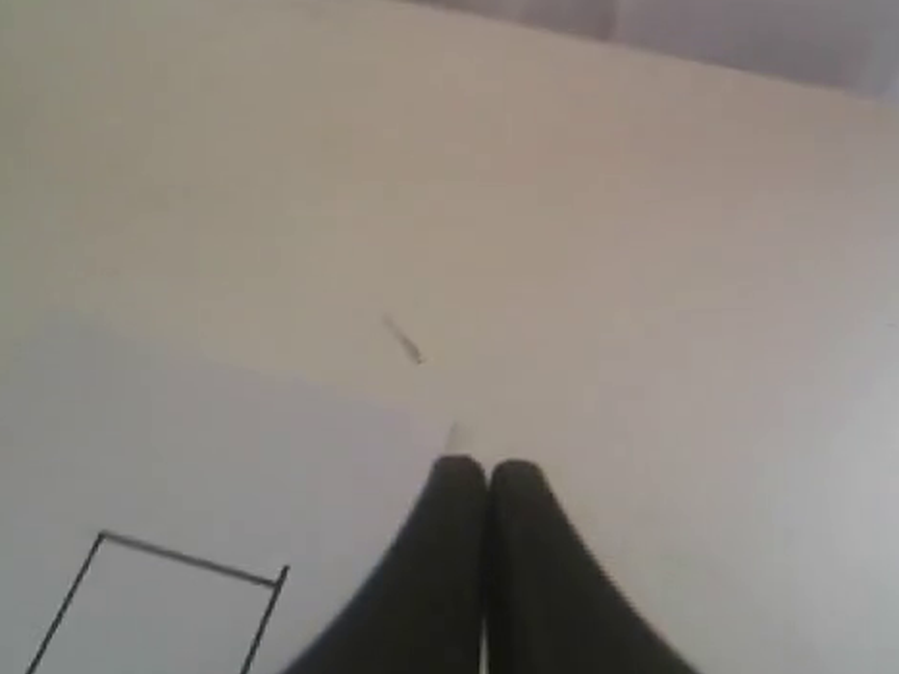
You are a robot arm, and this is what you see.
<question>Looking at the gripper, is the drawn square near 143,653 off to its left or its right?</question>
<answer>Left.</answer>
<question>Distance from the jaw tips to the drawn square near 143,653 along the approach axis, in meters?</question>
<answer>About 0.227m.</answer>
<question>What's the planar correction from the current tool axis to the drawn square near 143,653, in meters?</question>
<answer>0.149m to the left / 0.209m down.</answer>
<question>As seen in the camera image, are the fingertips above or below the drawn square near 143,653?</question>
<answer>Above.</answer>
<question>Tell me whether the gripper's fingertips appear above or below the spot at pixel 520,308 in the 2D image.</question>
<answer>Below.</answer>
